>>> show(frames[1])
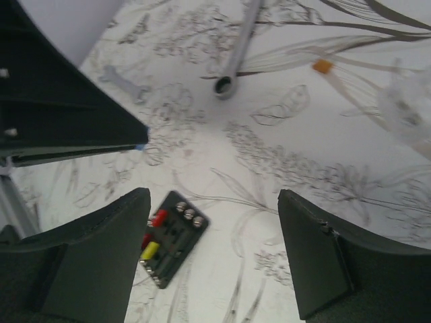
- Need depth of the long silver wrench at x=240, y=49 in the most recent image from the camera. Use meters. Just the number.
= 0.351
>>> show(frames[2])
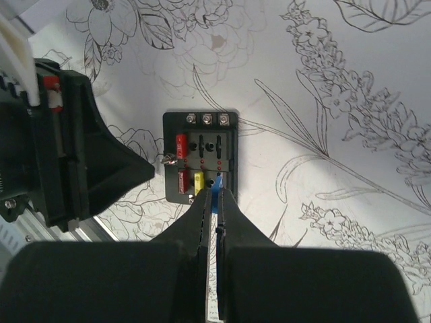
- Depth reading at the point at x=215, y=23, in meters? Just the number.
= 0.216
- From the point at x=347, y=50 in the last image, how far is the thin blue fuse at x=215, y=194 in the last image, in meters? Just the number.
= 0.145
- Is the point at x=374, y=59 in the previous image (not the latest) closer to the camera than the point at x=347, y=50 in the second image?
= No
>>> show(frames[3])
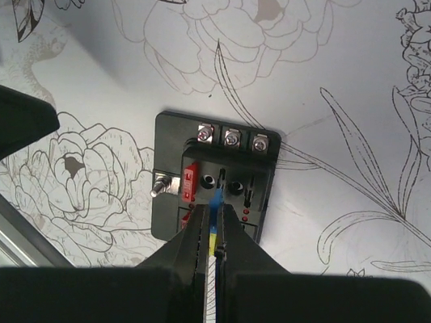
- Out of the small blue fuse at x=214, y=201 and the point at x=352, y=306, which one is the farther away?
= small blue fuse at x=214, y=201
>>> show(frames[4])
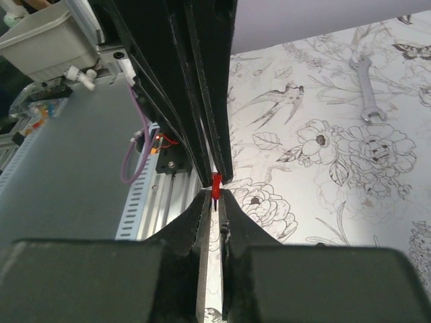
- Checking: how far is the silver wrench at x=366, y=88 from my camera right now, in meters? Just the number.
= 0.477
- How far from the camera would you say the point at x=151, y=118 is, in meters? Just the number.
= 0.492
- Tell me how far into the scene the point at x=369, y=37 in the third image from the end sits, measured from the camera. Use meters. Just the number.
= 0.181
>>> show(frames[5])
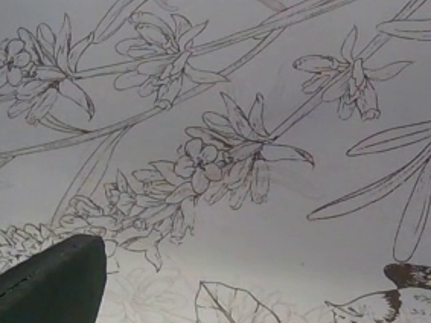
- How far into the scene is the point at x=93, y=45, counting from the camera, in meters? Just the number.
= 0.271
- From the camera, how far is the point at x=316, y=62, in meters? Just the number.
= 0.243
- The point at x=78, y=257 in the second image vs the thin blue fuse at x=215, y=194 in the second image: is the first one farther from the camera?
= No
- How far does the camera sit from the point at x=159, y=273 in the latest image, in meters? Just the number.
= 0.243
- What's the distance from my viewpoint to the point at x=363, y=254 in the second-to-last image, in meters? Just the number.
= 0.033
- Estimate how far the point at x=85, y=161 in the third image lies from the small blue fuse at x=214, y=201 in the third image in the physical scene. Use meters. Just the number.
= 0.110
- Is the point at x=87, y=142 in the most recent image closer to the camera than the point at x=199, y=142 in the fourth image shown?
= No
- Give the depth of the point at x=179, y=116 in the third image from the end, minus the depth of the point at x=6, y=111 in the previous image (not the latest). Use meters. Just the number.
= -0.659
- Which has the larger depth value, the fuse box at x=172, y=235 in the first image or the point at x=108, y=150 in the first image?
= fuse box at x=172, y=235 in the first image
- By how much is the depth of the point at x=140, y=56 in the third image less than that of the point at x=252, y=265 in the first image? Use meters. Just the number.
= 0.062
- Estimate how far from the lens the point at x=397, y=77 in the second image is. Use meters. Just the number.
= 0.179
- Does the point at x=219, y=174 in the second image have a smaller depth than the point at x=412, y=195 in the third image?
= No
